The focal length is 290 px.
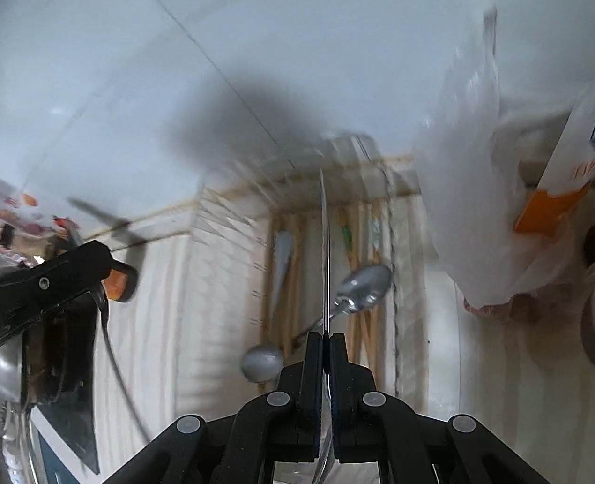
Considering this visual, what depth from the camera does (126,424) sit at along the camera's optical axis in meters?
0.333

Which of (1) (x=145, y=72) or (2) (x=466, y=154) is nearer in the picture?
(2) (x=466, y=154)

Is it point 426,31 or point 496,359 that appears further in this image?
point 496,359

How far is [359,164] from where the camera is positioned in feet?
0.848

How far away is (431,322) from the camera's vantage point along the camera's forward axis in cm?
22.7

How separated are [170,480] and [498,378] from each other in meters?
0.252

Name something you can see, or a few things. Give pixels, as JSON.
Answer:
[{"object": "thin metal utensil", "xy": [325, 249]}]

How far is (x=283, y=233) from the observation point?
0.322 metres

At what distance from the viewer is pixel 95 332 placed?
43.2 centimetres

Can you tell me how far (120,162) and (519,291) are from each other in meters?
0.379

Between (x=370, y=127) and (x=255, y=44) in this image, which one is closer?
(x=255, y=44)

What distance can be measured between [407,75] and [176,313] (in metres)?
0.366

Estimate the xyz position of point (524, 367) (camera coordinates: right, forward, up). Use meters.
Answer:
(0.195, 0.174, -0.105)

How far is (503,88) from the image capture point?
0.130 metres

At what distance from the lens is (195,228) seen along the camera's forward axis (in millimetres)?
383

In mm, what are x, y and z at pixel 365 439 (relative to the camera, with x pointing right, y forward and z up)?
(17, 61, -51)

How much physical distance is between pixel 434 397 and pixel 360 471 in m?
0.099

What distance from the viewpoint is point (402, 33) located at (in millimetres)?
129
